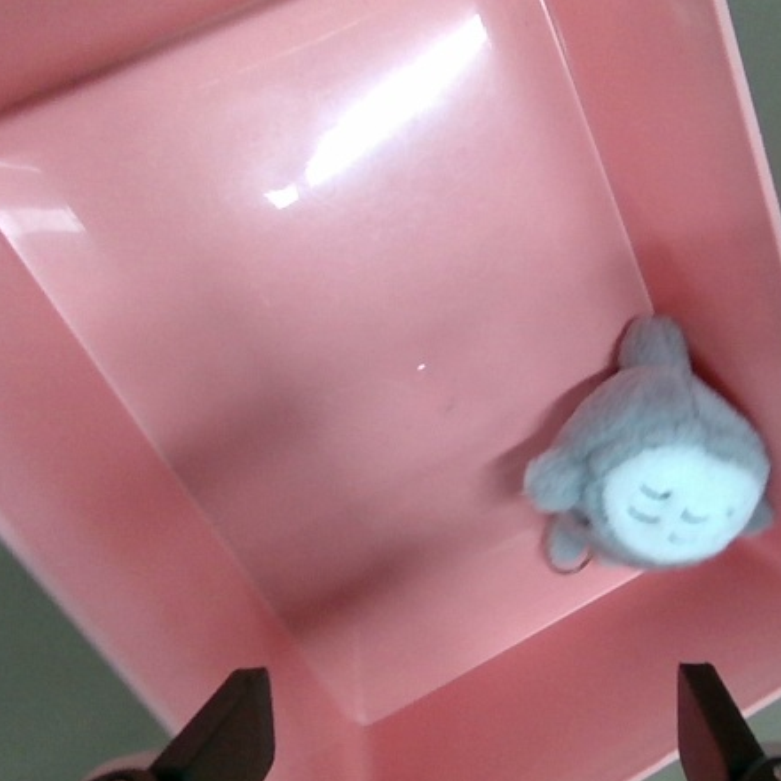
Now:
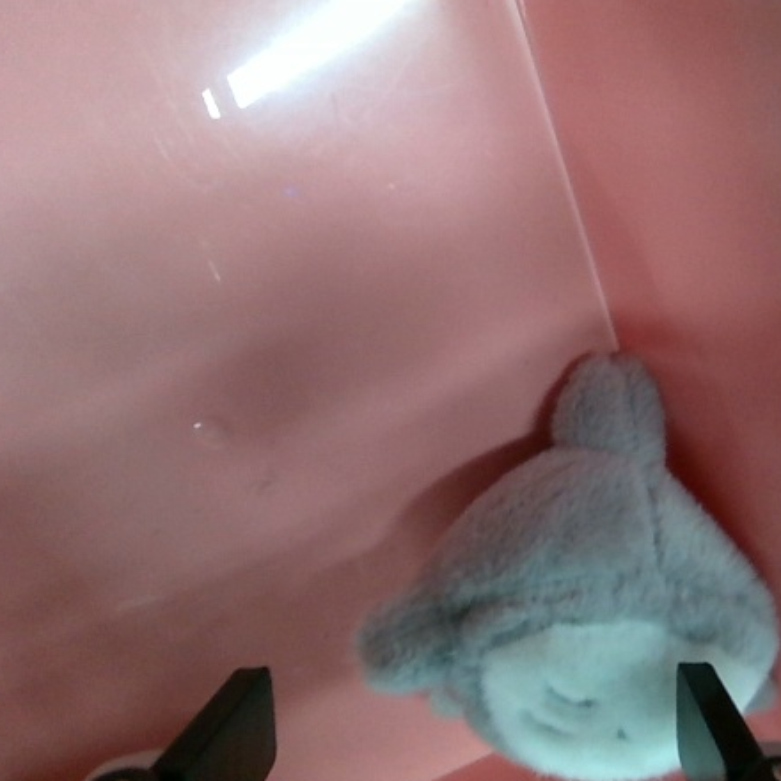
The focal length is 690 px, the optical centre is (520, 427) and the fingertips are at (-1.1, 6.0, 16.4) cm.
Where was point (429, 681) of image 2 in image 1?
[571, 501]
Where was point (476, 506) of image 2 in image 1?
[584, 403]
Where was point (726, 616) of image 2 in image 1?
[737, 444]
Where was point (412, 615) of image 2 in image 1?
[558, 462]
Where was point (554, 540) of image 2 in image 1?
[639, 405]
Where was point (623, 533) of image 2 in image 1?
[676, 400]
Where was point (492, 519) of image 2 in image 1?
[599, 403]
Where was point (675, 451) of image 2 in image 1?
[696, 365]
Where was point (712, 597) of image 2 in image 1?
[728, 434]
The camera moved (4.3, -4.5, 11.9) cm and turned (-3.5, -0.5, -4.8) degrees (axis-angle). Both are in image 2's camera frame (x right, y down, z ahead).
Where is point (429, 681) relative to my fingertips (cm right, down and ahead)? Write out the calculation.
Same point in image 1: (571, 501)
Lens distortion: small
With the camera's turn undone = (571, 501) rotated by (3.5, 0.5, 4.8) degrees = (572, 463)
Disparity in y = 463 - 681 = -218 px
Pixels from centre = 463 - 427 = 36 px
Depth = (focal length * move down - pixels from centre * move ahead) / disparity = (690 * (-4.5) - 36 * 11.9) / (-218) = (-3105 - 428.4) / (-218) = -3533.4 / (-218) = 16.2 cm
Right of the camera = (x - centre x) * depth / focal length = (429 - 520) * 16.2 / 690 = -2.1 cm
Down from the camera = (y - centre y) * depth / focal length = (681 - 427) * 16.2 / 690 = 6.0 cm
Offset = (right, down, depth) - fingertips = (-2.1, 6.0, 16.2) - (-1.1, 6.0, 16.4) = (-1.0, 0.0, -0.2) cm
Between the fingers? yes
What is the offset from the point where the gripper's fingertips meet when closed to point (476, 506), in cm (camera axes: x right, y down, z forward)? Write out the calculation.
Same point in image 1: (584, 403)
Lens distortion: small
With the camera's turn undone = (584, 403) rotated by (3.5, 0.5, 4.8) degrees = (594, 366)
Disparity in y = 366 - 506 = -140 px
Pixels from centre = 366 - 427 = -61 px
Depth = (focal length * move down - pixels from centre * move ahead) / disparity = (690 * (-4.5) - (-61) * 11.9) / (-140) = (-3105 - (-725.9)) / (-140) = -2379.1 / (-140) = 17.0 cm
Right of the camera = (x - centre x) * depth / focal length = (476 - 520) * 17.0 / 690 = -1.1 cm
Down from the camera = (y - centre y) * depth / focal length = (506 - 427) * 17.0 / 690 = 1.9 cm
Offset = (right, down, depth) - fingertips = (-1.1, 1.9, 17.0) - (-1.1, 6.0, 16.4) = (0.0, -4.1, 0.6) cm
Between the fingers? no
